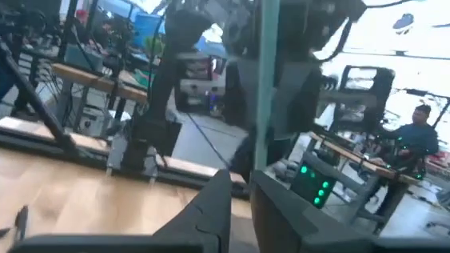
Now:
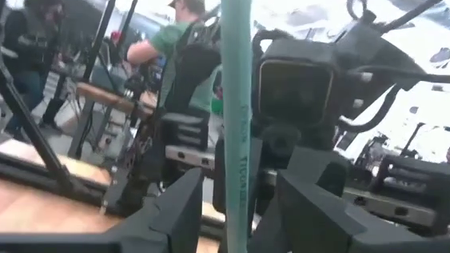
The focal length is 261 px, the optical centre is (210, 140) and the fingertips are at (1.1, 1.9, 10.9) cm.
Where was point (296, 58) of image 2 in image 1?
out of view
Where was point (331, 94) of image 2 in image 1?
[307, 24]
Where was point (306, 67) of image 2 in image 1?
[289, 5]
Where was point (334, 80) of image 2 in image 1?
[309, 11]
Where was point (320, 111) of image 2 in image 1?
[300, 37]
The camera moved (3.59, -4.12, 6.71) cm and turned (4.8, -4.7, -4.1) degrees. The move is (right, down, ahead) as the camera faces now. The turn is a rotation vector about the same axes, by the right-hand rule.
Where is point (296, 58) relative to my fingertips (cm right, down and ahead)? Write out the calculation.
In image 1: out of view, so can't triangulate
Depth by eye ≈ 16.4 cm
Right of the camera = (x - centre x) · depth / focal length = (296 - 210) · 16.4 / 261 = 5.4 cm
Down from the camera = (y - centre y) · depth / focal length = (58 - 140) · 16.4 / 261 = -5.2 cm
Offset = (right, down, depth) - fingertips = (5.4, -5.2, 16.4) - (1.1, 1.9, 10.9) = (4.3, -7.1, 5.5) cm
Between the fingers? no
